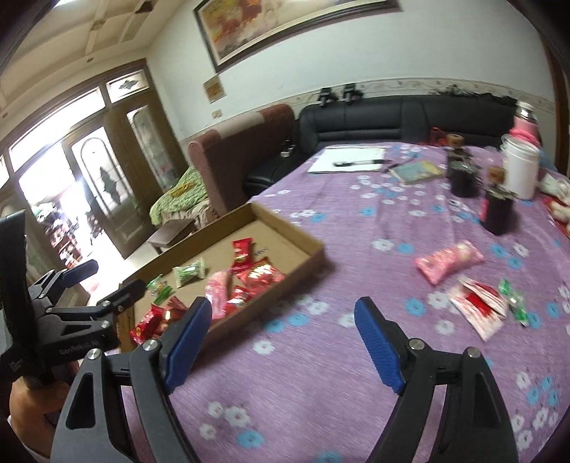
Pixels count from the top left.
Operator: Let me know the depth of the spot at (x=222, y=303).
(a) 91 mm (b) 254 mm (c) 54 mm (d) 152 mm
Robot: b
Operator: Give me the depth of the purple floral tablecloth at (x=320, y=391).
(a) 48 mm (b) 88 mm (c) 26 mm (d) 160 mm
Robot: d
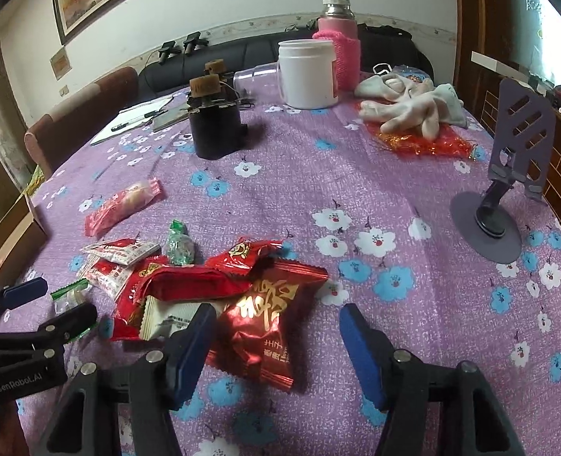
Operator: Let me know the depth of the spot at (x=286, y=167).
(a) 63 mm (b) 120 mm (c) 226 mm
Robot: c
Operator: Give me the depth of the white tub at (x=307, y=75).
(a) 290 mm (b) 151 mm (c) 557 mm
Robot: a
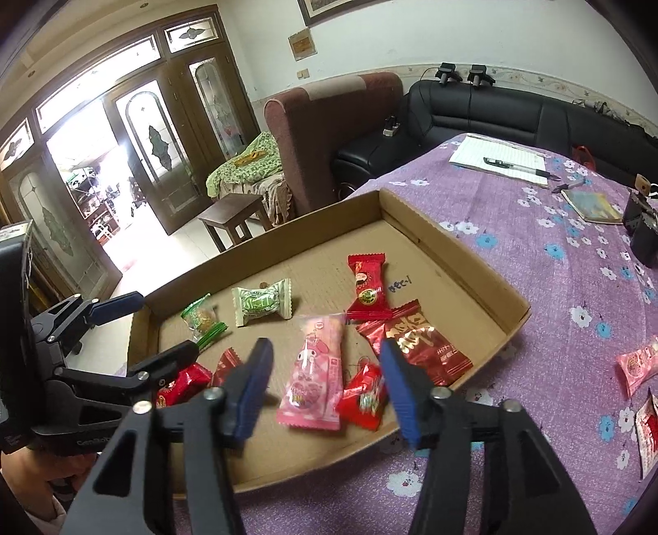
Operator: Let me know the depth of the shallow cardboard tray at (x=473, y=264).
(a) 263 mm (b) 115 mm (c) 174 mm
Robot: c
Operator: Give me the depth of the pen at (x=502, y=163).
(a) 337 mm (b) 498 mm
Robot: a
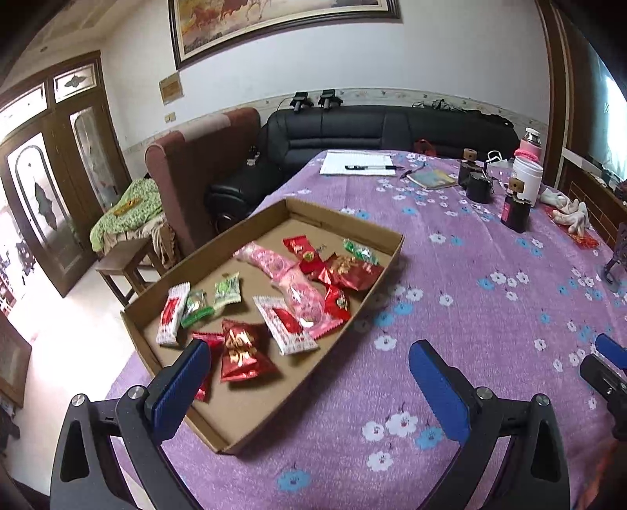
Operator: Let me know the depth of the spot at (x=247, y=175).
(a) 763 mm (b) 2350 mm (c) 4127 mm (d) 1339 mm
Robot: d
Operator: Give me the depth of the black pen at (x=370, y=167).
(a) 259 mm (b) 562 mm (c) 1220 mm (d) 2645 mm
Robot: b
